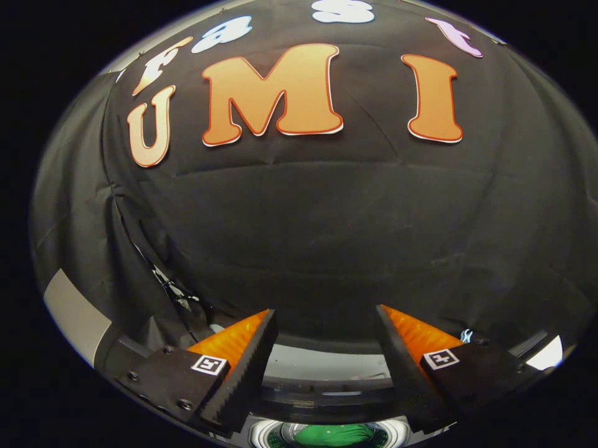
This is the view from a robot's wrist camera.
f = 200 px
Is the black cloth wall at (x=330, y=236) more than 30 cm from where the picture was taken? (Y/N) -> Y
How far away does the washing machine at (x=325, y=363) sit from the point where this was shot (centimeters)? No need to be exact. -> 81 cm
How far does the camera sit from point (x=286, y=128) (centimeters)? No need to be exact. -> 44 cm
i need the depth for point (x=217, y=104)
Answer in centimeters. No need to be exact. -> 44 cm
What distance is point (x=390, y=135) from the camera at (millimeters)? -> 403 mm
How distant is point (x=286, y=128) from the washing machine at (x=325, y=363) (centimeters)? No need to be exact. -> 116 cm
